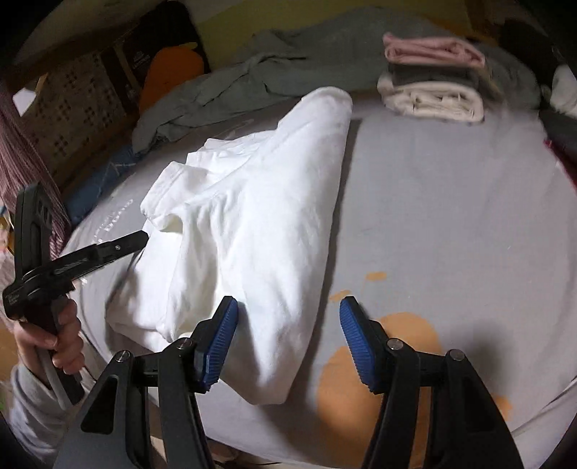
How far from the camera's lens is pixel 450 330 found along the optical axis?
86mm

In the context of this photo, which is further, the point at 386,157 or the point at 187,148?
the point at 187,148

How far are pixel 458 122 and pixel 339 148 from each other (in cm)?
20.2

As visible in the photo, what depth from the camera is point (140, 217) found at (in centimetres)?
30.5

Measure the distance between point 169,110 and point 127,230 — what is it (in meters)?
0.650

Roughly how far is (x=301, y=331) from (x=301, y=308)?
1.2 cm

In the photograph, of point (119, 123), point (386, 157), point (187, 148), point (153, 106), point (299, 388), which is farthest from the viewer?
point (119, 123)

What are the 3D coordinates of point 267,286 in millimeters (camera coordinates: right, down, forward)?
(-11, 23, 116)

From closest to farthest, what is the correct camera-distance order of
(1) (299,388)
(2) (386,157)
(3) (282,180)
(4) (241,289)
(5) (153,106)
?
1. (1) (299,388)
2. (4) (241,289)
3. (3) (282,180)
4. (2) (386,157)
5. (5) (153,106)

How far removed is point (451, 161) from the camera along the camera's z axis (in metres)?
0.158

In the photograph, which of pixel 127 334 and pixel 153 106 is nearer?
pixel 127 334

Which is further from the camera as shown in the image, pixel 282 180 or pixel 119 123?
pixel 119 123

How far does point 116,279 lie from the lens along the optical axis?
0.208m

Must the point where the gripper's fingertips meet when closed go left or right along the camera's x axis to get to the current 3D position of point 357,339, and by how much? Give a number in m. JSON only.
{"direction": "right", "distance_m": 0.028}

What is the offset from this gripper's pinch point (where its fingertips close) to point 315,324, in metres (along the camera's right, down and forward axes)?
(0.014, 0.008, -0.013)

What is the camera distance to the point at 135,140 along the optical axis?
698mm

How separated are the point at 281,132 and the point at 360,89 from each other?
36.0 cm

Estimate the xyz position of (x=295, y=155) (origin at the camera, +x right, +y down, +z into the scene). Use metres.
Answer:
(0.006, -0.067, 0.162)

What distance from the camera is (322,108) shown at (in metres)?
0.199

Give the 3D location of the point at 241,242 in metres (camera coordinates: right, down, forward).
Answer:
(-0.030, 0.000, 0.138)

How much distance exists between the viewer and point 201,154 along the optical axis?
11.19 inches

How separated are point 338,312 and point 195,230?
0.351 feet

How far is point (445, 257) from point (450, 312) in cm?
3.5

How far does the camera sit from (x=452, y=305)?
0.305ft

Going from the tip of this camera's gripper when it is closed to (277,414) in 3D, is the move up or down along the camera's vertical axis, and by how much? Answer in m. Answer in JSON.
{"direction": "down", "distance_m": 0.052}

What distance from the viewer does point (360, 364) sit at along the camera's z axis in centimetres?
7.7

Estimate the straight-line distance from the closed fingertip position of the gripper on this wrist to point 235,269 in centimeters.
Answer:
3.9
